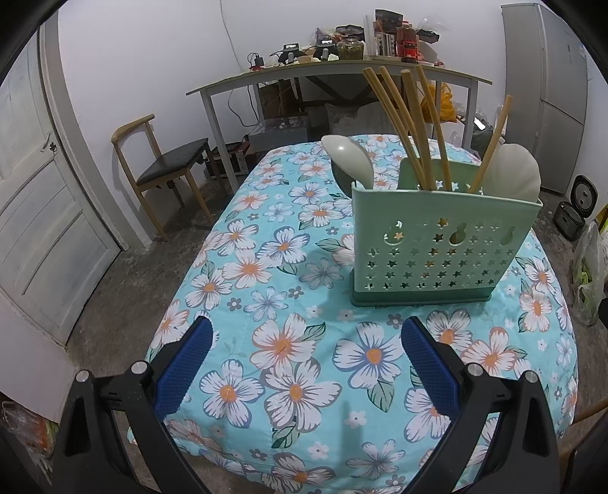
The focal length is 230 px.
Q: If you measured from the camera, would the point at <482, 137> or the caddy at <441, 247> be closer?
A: the caddy at <441, 247>
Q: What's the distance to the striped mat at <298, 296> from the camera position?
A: I don't see a striped mat.
